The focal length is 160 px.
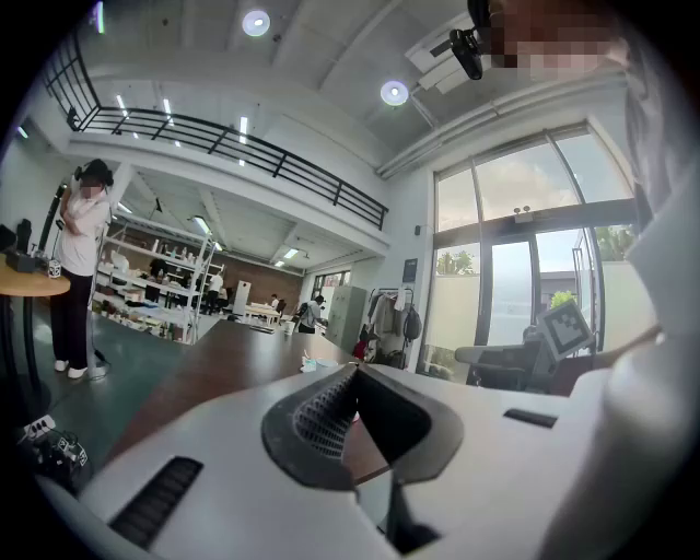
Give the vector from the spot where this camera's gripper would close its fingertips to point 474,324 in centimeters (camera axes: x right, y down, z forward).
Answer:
(186.3, 60.3, 206.6)

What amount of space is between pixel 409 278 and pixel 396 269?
1.338 feet

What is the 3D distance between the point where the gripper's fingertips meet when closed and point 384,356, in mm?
3007

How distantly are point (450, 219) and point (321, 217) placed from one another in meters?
2.515

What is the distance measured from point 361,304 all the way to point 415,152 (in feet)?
12.639

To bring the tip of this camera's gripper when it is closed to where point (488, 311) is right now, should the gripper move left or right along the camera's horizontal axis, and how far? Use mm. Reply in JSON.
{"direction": "right", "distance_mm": 1985}

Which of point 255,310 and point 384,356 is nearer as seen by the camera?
point 384,356

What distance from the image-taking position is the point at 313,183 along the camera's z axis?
2.957 m

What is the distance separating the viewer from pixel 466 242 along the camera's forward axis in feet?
8.256

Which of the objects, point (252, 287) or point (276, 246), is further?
point (252, 287)

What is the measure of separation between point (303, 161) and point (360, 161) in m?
1.658

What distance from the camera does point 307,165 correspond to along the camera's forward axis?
2.891 m

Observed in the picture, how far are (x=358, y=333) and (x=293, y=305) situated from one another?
3688 mm

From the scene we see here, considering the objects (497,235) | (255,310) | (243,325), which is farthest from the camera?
(255,310)

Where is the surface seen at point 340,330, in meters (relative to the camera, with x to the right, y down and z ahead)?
(-0.269, 1.101, 3.606)

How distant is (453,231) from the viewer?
273.3cm

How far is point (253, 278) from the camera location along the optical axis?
606.2 cm

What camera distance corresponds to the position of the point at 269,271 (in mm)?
6333

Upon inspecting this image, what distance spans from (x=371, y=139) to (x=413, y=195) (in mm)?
2089

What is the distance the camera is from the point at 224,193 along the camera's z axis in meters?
2.087

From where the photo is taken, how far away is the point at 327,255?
518.3 cm

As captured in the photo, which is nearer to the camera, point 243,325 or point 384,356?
point 243,325

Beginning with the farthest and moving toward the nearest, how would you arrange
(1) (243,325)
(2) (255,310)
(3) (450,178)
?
(2) (255,310) > (3) (450,178) > (1) (243,325)

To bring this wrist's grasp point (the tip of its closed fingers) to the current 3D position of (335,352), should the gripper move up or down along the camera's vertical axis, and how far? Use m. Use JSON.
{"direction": "down", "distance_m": 0.376}

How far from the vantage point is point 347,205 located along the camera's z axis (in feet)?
11.314

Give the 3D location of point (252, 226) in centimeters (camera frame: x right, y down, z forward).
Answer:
(-267.4, -146.3, 388.4)

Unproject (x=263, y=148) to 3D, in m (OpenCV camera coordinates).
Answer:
(-1.742, -2.604, 2.458)
